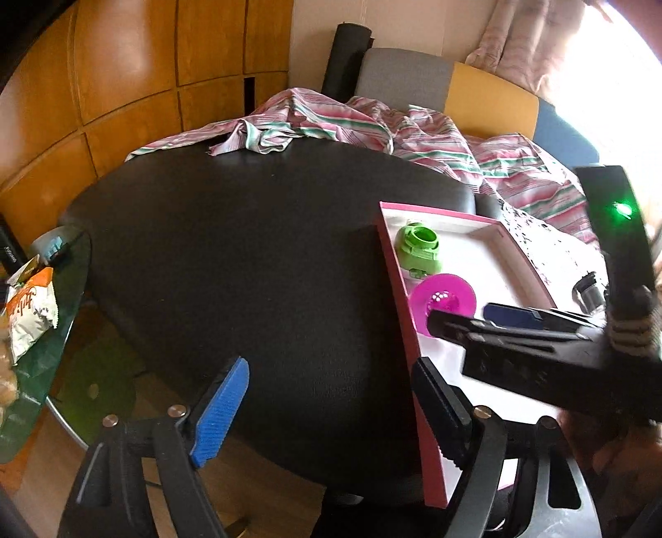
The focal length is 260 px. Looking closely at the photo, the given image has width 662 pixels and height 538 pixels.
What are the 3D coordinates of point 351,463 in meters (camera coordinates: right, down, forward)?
(0.015, 0.116, 0.141)

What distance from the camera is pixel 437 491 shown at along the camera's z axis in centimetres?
10.4

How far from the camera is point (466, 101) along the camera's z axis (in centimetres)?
67.5

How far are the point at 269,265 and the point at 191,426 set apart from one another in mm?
202

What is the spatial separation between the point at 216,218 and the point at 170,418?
29.1 centimetres

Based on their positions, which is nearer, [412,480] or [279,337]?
[412,480]

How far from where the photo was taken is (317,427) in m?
0.157

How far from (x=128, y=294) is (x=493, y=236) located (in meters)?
0.470

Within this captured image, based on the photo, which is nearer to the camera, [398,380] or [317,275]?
[398,380]

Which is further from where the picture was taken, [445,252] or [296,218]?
[296,218]

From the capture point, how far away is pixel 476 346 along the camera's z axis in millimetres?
99

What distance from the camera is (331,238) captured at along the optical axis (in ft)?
0.947

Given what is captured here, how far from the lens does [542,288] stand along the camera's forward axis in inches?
8.71

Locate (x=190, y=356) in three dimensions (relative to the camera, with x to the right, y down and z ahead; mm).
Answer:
(-114, 54, 181)

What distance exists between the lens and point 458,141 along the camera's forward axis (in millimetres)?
584

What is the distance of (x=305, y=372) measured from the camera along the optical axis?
184mm

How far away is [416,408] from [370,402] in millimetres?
34
